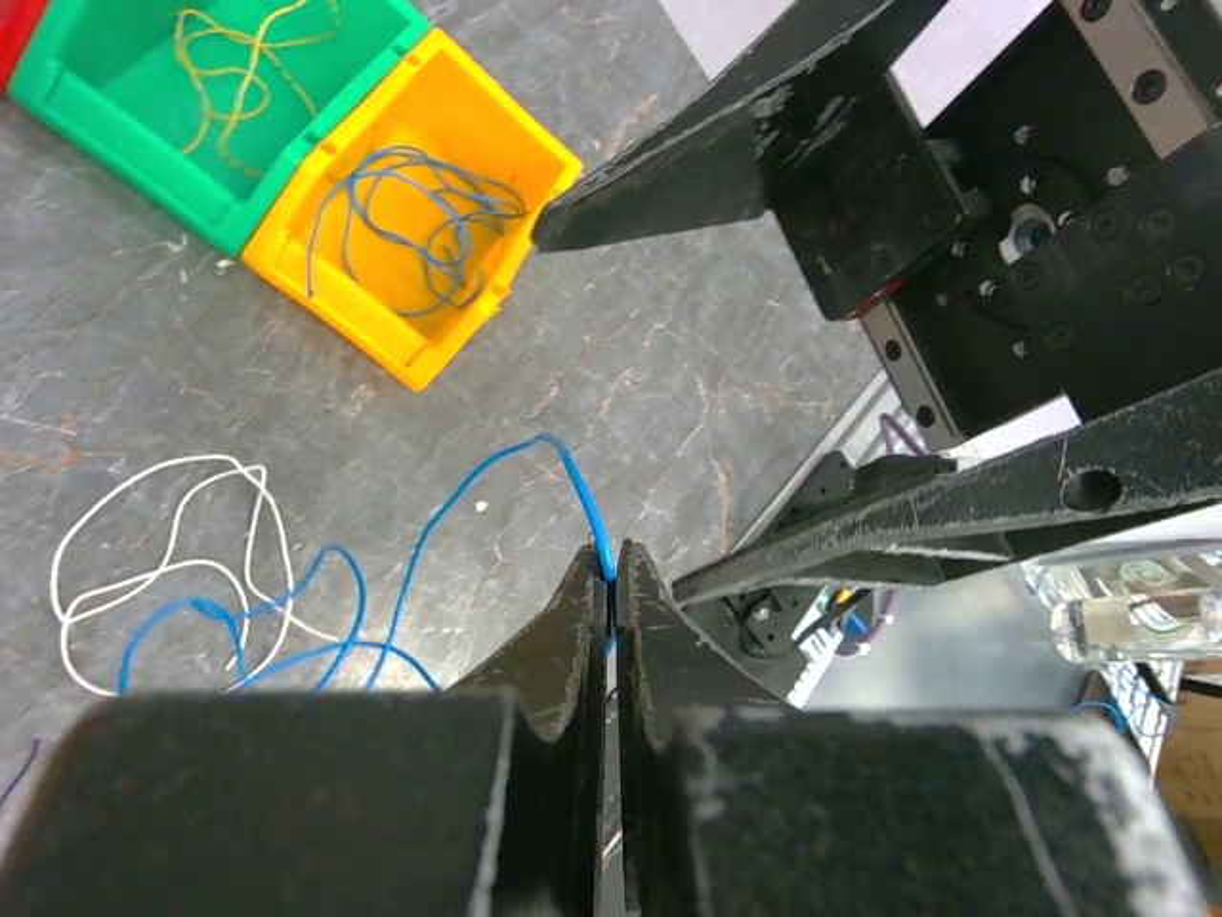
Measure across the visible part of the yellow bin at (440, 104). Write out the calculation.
Physical size ≈ 12.2 cm
Edge pixels: (330, 134), (503, 298)
Size in pixels = √((503 − 330)² + (298 − 134)²) = 238 px
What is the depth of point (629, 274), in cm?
59.4
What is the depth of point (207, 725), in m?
0.033
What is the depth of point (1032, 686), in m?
0.767
